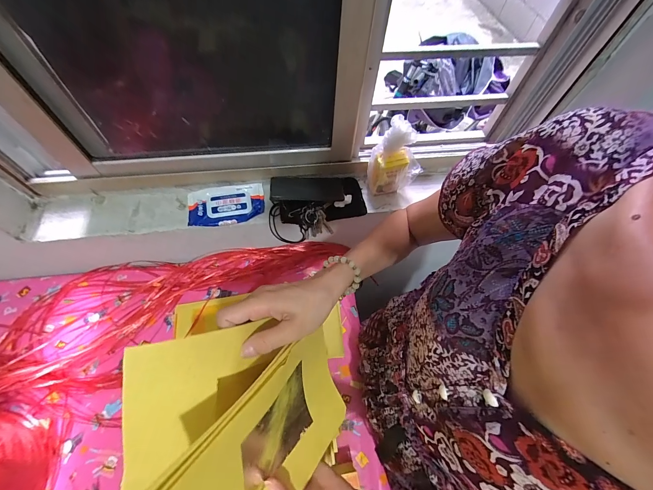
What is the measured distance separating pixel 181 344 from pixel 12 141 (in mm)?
715

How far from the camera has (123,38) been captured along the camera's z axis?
1.209m

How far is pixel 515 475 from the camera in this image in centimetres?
19.7

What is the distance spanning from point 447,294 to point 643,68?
1.977ft

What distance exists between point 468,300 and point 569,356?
0.279 feet

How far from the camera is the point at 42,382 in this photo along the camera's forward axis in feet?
1.848

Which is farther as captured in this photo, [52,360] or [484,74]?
[484,74]

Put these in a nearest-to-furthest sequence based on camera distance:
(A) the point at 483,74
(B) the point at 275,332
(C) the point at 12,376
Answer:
1. (B) the point at 275,332
2. (C) the point at 12,376
3. (A) the point at 483,74

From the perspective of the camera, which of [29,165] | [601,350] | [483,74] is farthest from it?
[483,74]

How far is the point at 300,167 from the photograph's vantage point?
0.650 metres

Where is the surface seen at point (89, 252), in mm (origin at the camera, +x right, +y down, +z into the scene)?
(-563, 18, 667)

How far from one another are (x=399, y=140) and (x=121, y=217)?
2.079 ft

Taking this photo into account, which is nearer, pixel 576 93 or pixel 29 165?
pixel 576 93

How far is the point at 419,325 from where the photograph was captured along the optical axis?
0.311m

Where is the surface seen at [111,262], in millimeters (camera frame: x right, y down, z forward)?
(-538, 43, 705)

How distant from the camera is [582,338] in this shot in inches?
6.40

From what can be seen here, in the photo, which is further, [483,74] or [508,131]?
[483,74]

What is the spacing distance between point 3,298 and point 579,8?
1.363m

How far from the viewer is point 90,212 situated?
2.077 ft

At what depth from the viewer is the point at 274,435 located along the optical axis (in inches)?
12.13

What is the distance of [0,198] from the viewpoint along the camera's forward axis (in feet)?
1.883

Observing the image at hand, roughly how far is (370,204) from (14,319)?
0.862 metres

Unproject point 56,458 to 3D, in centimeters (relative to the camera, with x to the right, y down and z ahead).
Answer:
(-50.3, 39.8, 52.4)
